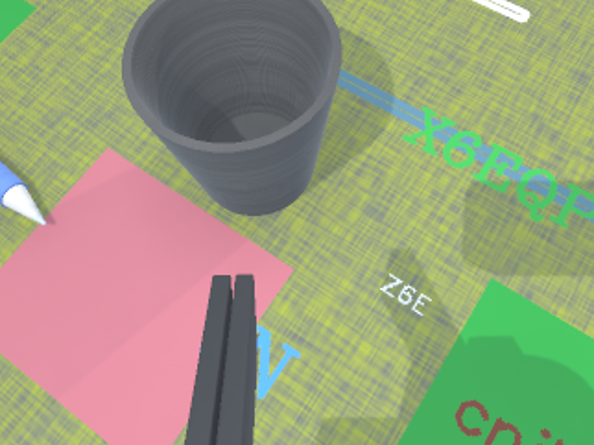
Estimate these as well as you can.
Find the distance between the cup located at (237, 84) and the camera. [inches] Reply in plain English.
Somewhere near 10.4 inches.
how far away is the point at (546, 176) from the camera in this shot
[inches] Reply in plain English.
10.6 inches from the camera.
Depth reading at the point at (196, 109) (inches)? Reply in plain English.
It's about 10.2 inches away.
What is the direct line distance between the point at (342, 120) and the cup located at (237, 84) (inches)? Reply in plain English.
Roughly 2.0 inches in a straight line.
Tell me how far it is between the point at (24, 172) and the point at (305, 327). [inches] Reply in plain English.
That's roughly 5.5 inches.
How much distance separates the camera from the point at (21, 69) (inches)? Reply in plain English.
Depth: 11.9 inches.
